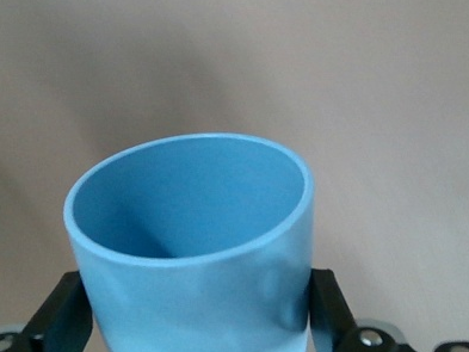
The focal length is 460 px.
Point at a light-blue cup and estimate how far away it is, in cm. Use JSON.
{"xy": [189, 227], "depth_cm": 17.5}
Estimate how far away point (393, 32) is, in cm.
30.8
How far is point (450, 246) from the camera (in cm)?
30.4
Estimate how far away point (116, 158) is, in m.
0.159
